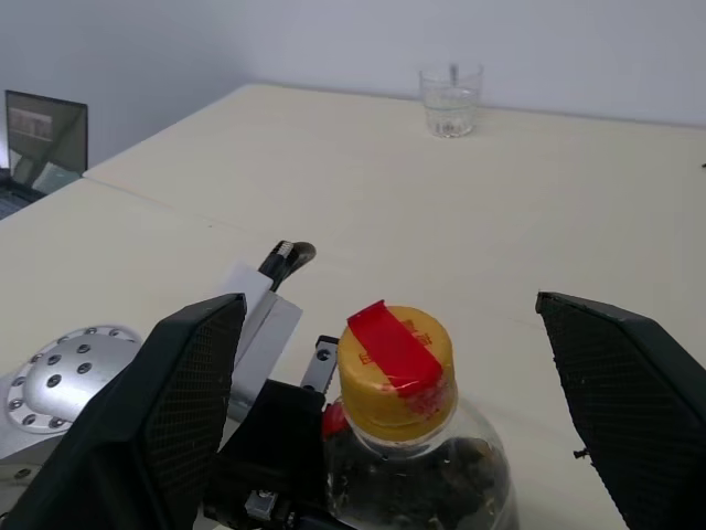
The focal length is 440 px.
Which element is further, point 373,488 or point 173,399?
point 373,488

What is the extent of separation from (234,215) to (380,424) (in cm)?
44.4

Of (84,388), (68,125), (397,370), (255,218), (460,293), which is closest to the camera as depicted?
(397,370)

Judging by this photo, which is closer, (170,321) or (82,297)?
(170,321)

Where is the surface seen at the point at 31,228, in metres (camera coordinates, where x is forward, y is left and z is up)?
(0.563, 0.411, 0.047)

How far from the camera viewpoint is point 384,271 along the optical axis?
1.337 feet

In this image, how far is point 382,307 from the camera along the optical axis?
12.0 centimetres

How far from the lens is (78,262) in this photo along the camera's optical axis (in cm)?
48.6

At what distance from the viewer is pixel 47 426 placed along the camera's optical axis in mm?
164

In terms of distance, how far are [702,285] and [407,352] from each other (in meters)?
0.36

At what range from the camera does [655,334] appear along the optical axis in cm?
7.2

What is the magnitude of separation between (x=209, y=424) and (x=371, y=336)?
47mm

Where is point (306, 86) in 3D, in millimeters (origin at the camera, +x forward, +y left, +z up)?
(810, 74, 332)

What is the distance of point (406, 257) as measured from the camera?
0.42 meters

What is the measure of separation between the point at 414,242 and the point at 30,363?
0.33 metres

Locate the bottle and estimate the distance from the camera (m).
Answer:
(412, 463), 0.119 m

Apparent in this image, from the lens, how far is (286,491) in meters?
0.15

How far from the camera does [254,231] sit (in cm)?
48.7
